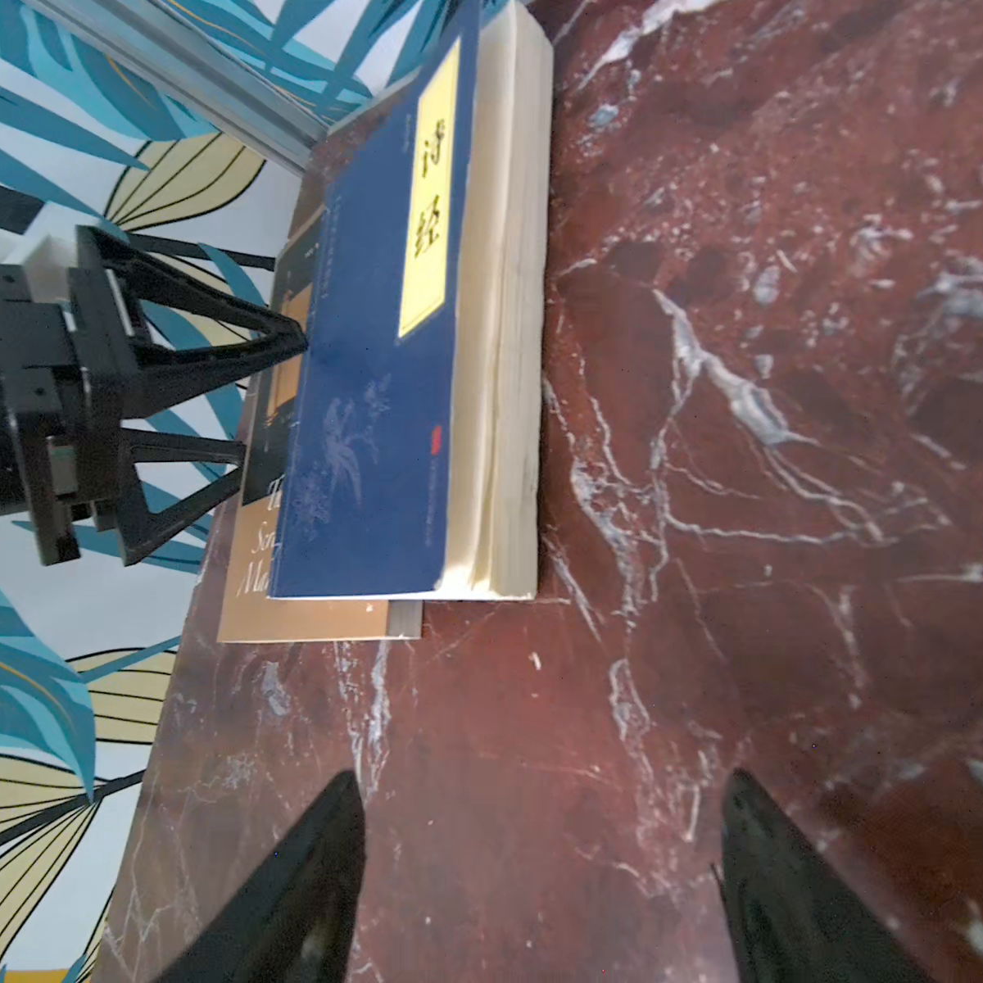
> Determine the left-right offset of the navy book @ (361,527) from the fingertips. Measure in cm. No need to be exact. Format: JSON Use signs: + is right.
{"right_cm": -6}
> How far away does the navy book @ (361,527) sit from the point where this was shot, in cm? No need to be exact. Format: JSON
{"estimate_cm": 18}
